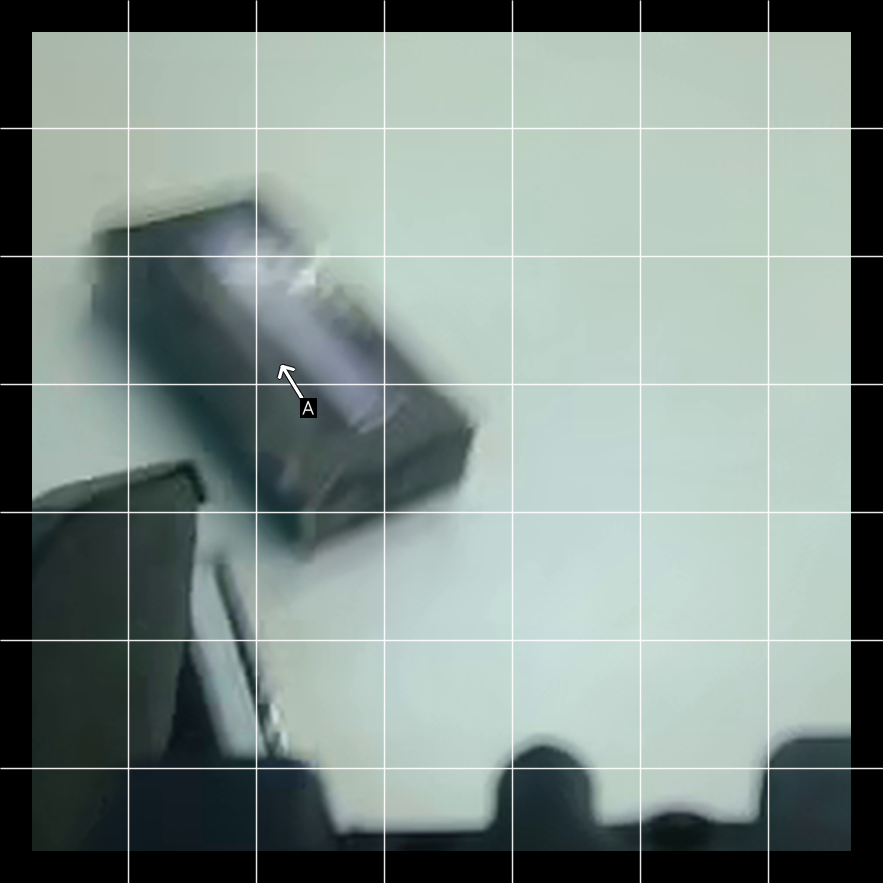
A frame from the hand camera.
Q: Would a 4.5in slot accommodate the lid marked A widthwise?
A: yes
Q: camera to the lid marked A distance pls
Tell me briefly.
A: Approximately 11.0in.
